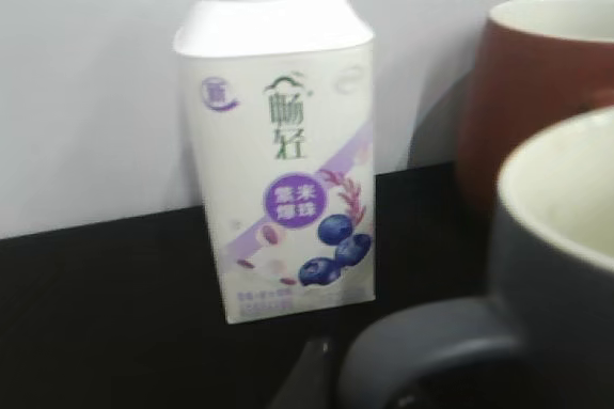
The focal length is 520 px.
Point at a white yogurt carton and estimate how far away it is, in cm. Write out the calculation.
Location: (280, 161)
Edges: (196, 166), (373, 136)
Size in pixels = √((373 − 196)² + (166 − 136)²) = 180 px
True size ≈ 5.4 cm
Depth = focal length × true size ÷ size in pixels = 520 × 5.4 ÷ 180 = 15.6 cm
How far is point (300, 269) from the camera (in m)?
0.173
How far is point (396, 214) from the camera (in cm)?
23.6
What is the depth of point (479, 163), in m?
0.211
